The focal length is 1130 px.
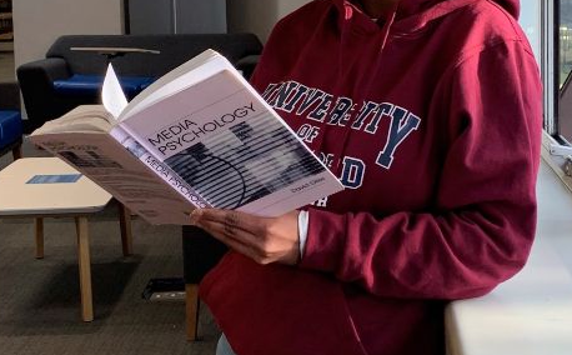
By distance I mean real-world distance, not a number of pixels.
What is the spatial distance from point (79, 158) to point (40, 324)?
10.5 feet

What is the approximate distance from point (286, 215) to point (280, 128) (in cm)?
15

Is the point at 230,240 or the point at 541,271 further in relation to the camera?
the point at 541,271

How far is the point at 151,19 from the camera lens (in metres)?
10.3

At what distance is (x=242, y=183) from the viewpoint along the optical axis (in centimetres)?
147

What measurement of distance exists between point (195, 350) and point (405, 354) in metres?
2.80

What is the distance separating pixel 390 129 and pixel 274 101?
257mm

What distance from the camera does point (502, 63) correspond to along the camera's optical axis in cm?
145

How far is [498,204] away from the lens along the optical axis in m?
1.46

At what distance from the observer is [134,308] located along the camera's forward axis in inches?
191

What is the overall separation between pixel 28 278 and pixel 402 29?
4.08 m

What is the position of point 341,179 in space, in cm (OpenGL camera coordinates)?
(8, 0, -153)

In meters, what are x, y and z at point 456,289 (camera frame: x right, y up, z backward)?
(0.23, -0.15, -1.51)

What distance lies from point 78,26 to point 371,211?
29.4 feet

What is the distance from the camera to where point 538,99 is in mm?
1486

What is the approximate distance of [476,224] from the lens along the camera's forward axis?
4.80 feet

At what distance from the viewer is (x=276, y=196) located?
1.48 meters

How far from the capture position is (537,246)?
6.90 feet

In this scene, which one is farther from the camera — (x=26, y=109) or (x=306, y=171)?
(x=26, y=109)

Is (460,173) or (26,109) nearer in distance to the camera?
(460,173)

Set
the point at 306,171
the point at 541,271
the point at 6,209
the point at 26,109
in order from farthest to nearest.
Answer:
the point at 26,109 → the point at 6,209 → the point at 541,271 → the point at 306,171

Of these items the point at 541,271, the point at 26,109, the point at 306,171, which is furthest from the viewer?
the point at 26,109

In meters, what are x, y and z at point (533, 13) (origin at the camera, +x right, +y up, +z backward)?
(0.78, 0.51, -3.51)
